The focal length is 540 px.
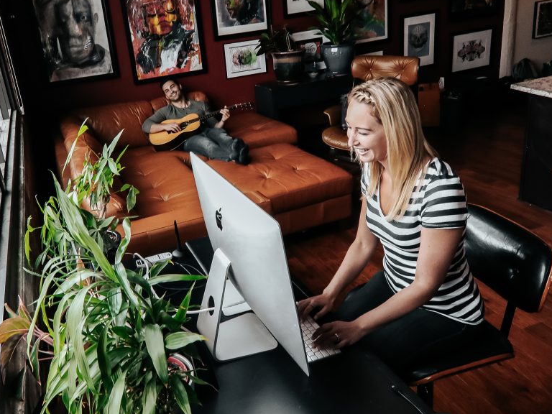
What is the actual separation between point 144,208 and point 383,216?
212 centimetres

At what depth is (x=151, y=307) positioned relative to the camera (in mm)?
1019

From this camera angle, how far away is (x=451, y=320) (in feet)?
5.69

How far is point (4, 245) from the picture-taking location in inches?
76.1

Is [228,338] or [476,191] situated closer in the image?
[228,338]

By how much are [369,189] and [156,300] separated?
95cm

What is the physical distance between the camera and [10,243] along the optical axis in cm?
197

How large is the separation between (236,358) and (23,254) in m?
1.11

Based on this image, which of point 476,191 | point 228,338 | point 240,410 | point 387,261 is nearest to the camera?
point 240,410

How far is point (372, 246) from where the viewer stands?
6.33ft

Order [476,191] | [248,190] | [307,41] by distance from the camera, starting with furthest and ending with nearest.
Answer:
[307,41], [476,191], [248,190]

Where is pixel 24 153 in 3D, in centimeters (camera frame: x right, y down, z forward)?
(-162, -34, 332)

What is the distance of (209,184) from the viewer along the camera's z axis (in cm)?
139

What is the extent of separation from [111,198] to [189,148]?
5.64 ft

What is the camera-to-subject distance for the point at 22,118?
13.0 feet

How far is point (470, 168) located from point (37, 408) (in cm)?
434

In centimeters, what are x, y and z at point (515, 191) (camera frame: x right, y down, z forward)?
(181, -12, 431)

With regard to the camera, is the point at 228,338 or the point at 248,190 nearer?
the point at 228,338

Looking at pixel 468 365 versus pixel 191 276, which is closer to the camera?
pixel 191 276

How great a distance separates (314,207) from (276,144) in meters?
1.09

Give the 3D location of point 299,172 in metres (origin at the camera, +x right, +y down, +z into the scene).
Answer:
(0.16, -0.24, 3.82)

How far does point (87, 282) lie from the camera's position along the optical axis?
1119 millimetres

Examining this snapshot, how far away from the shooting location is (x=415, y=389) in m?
2.03
